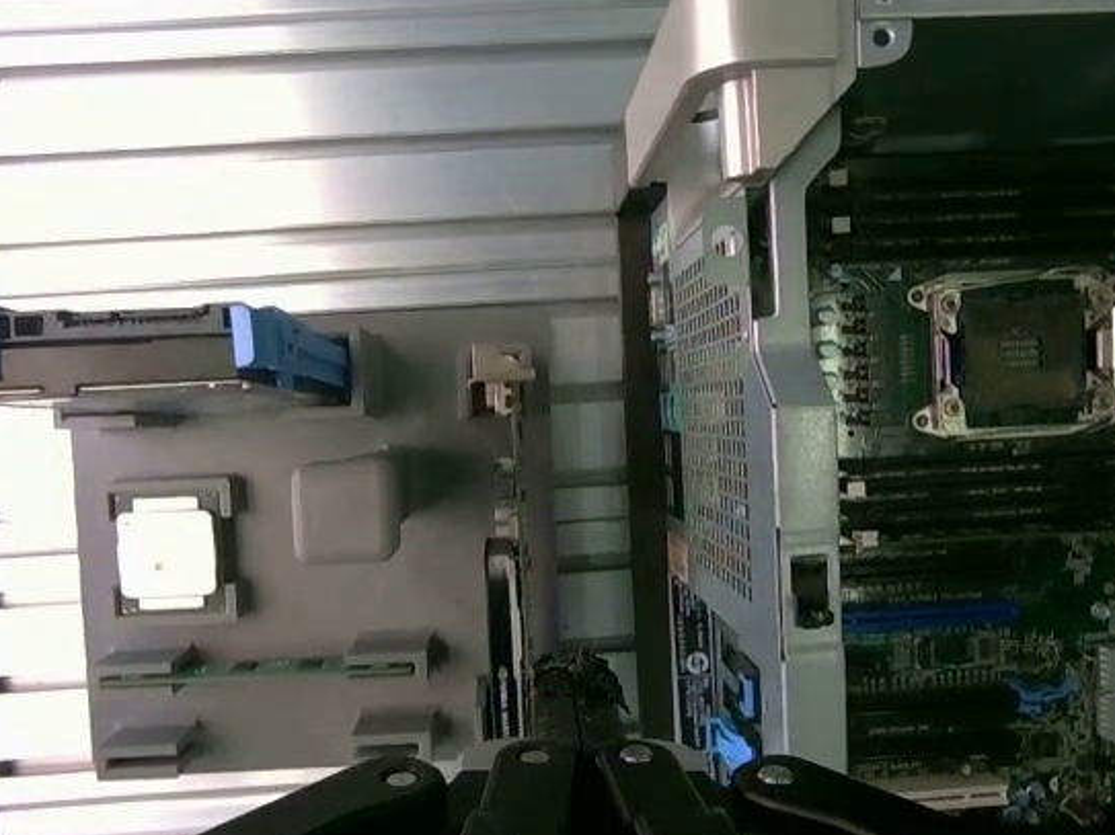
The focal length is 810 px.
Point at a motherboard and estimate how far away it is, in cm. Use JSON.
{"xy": [1001, 314], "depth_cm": 36.0}
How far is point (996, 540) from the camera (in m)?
0.363
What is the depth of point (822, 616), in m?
0.204
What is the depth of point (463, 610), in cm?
37.6
